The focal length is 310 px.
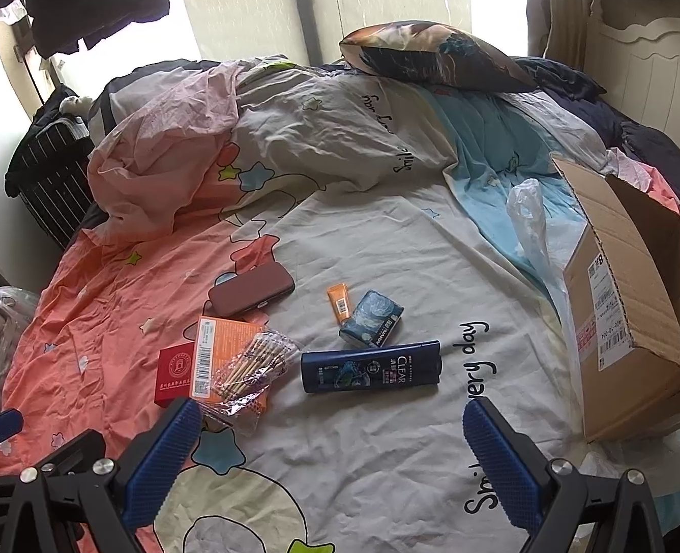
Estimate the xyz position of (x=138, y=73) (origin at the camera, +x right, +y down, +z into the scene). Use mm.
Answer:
(-436, -468, 476)

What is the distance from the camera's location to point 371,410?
0.283m

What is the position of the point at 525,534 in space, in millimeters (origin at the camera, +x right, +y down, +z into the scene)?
(179, 234, 177)

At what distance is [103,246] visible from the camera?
0.506 meters

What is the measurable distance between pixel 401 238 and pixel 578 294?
253 millimetres

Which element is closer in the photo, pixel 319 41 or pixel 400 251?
pixel 400 251

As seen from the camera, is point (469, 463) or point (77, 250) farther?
point (77, 250)

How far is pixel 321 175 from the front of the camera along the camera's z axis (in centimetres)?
51.8

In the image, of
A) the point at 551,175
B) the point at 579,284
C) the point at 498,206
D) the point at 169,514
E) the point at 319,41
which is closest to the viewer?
the point at 169,514

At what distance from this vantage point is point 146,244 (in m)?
0.499

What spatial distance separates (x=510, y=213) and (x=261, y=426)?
40.4 cm

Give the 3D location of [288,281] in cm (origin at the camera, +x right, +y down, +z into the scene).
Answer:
(-6.6, 0.5, 39.6)

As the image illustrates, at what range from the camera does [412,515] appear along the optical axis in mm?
210

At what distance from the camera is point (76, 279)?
18.71 inches

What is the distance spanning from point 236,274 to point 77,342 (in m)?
0.324

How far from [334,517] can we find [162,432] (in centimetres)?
22.2

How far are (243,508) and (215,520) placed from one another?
0.037 metres

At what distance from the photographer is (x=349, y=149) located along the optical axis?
0.479 meters

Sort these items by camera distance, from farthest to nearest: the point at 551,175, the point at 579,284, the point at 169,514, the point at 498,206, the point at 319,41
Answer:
the point at 319,41 > the point at 551,175 > the point at 498,206 > the point at 579,284 > the point at 169,514

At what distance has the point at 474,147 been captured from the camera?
51.5cm

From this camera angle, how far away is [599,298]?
247mm

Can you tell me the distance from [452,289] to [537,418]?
186 mm
